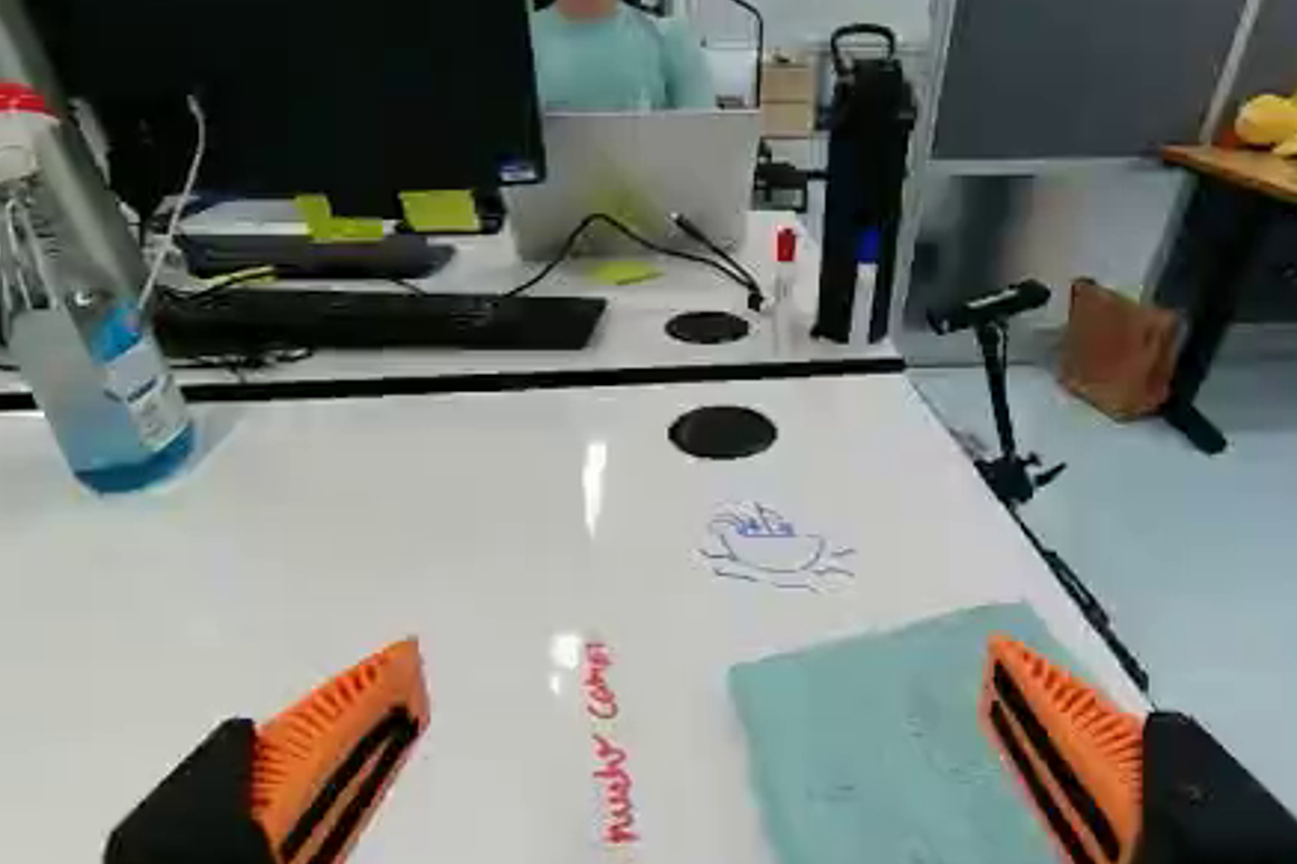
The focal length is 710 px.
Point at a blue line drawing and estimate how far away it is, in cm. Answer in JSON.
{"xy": [758, 547], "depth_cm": 46.7}
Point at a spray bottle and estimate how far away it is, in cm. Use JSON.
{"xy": [84, 348], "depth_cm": 46.7}
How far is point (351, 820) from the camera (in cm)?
14.7
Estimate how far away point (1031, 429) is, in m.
2.133
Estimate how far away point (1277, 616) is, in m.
1.473
